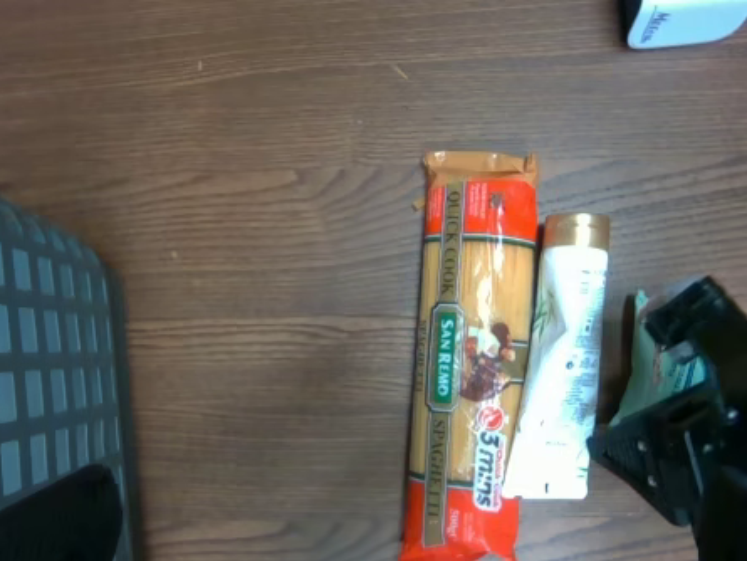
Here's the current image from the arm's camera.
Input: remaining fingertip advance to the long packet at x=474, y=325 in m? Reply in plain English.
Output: 0.28 metres along the approach axis.
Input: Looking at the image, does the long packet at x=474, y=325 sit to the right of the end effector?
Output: Yes.
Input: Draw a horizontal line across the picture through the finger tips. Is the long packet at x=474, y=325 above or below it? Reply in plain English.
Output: In the picture, the long packet at x=474, y=325 is above the finger tips.
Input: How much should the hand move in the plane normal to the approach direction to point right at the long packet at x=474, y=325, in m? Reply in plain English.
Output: Go 0.06 metres to the right and 0.12 metres down.
